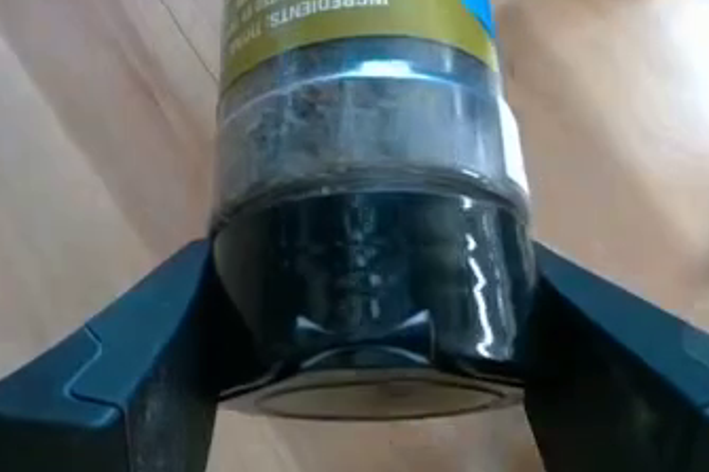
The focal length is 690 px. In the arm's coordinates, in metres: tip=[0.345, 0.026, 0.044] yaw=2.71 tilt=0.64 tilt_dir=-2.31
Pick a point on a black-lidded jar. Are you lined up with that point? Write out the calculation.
Black-lidded jar: pixel (369, 219)
Going straight down, the gripper lands at: (370, 267)
Gap right in the image ≈ -0.009 m
Gap up in the image ≈ 0.003 m
Image right, in the arm's axes = (cos(yaw), sin(yaw)) = (cos(2.71), sin(2.71)) = (-0.908, 0.418)
Image up, in the arm's axes = (-sin(yaw), cos(yaw)) = (-0.418, -0.908)
Move = gap right · image right + gap up · image up = -0.009 · (-0.908, 0.418) + 0.003 · (-0.418, -0.908) = (0.007, -0.006) m
Target = tip + move = (0.345, 0.026) + (0.007, -0.006) = (0.352, 0.020) m
Distance to move = √(0.007² + (-0.006)²) = 0.009 m
Lined up (within 0.02 m)? 0.009 < 0.02, so yes
